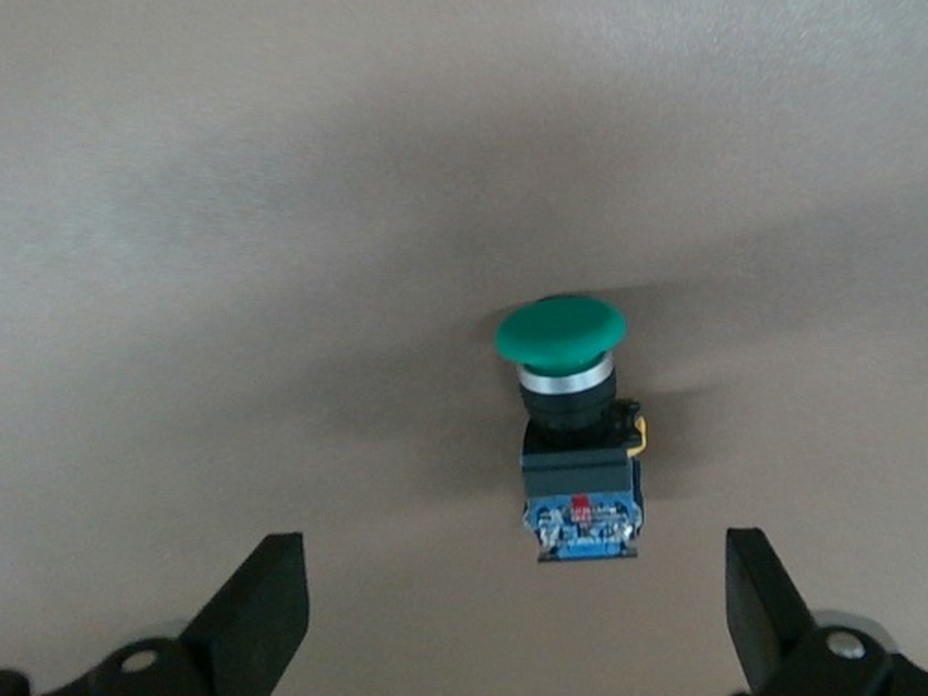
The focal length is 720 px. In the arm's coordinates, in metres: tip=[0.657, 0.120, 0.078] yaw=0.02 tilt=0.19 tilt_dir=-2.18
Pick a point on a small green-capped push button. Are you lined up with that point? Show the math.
Small green-capped push button: pixel (561, 335)
Where the gripper would land: (547, 428)
Offset right in the picture ≈ 0.005 m
Offset up in the picture ≈ 0.029 m
Picture right, in the arm's axes = (cos(yaw), sin(yaw)) = (cos(0.02), sin(0.02)) = (1.000, 0.020)
Picture up, in the arm's axes = (-sin(yaw), cos(yaw)) = (-0.020, 1.000)
Move = offset right × picture right + offset up × picture up = 0.005 × (1.000, 0.020) + 0.029 × (-0.020, 1.000) = (0.004, 0.029) m
Goal = tip + move = (0.657, 0.120) + (0.004, 0.029) = (0.661, 0.149) m
Distance to move = √(0.004² + 0.029²) = 0.029 m
Lined up (within 0.02 m)? 0.029 ≥ 0.02, so no
